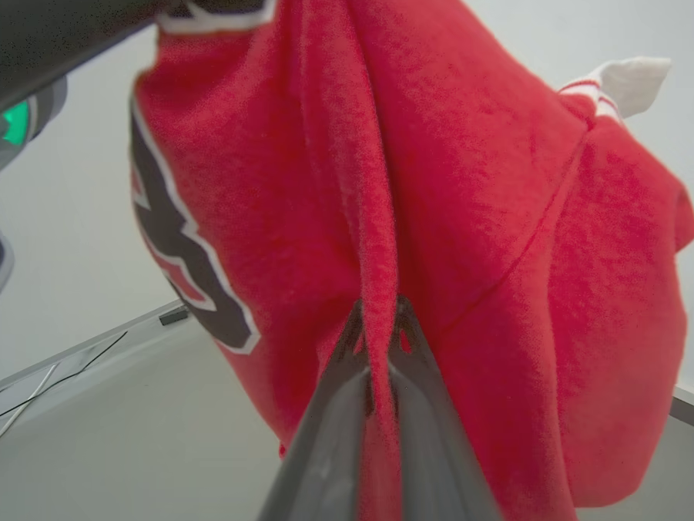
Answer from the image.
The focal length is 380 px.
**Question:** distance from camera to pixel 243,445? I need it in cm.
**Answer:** Somewhere near 63.3 cm.

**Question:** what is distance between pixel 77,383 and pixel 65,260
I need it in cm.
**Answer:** Approximately 26.1 cm.

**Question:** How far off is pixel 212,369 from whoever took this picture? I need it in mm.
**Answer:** It's 800 mm away.

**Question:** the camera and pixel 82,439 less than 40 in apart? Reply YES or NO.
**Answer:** YES

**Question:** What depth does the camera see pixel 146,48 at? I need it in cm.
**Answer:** Depth: 72.5 cm.

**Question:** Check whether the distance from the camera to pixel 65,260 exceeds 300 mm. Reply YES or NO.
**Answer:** YES

